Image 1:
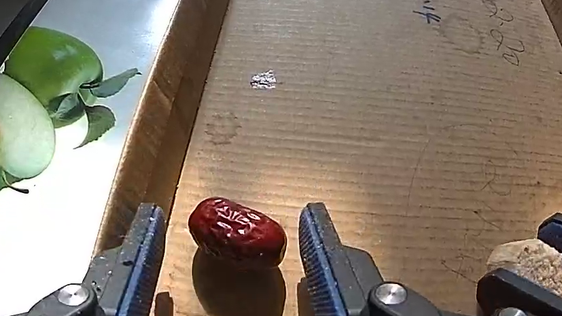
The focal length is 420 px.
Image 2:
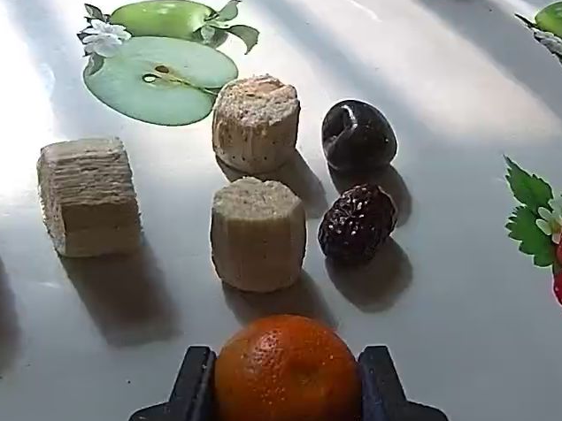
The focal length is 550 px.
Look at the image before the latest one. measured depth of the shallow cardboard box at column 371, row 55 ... 18.1 cm.
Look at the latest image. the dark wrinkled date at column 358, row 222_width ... 2.6 cm.
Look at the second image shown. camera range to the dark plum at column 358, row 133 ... 17.2 cm.
